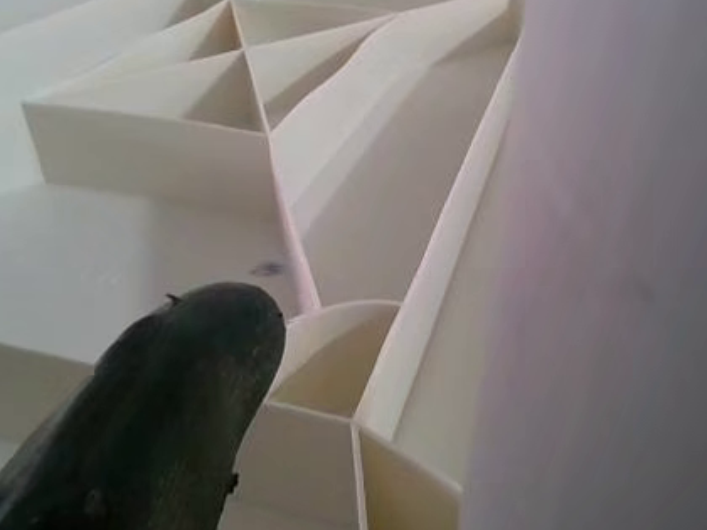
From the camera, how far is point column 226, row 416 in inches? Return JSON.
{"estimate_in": 3.2}
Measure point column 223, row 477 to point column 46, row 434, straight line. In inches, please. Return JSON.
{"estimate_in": 0.8}
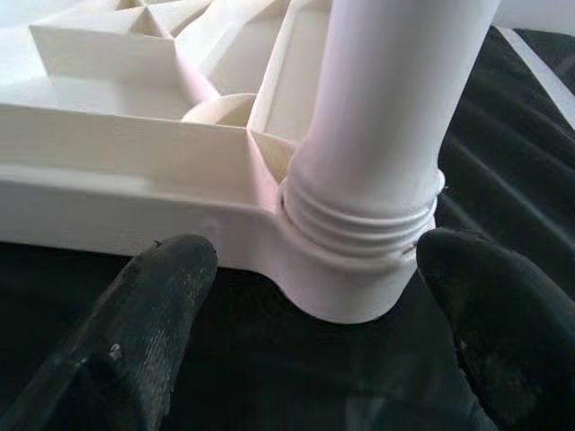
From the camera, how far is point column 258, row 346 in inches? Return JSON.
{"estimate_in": 5.1}
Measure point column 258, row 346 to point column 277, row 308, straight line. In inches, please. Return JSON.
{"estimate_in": 0.7}
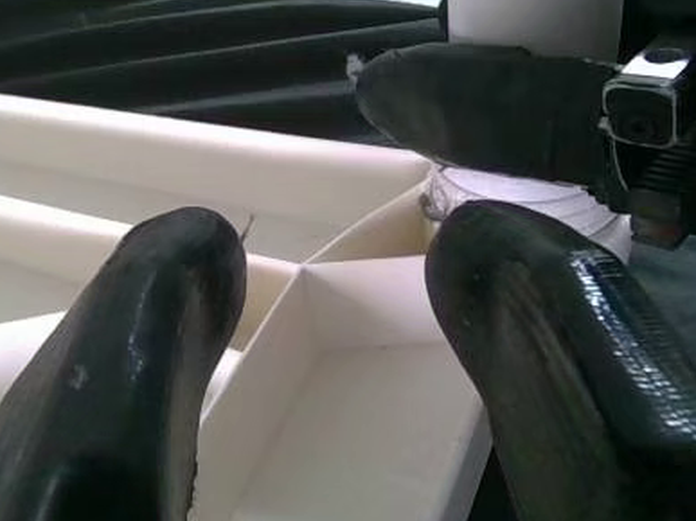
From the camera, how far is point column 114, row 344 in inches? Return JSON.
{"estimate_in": 2.5}
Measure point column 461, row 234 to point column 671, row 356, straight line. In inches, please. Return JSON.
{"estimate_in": 1.4}
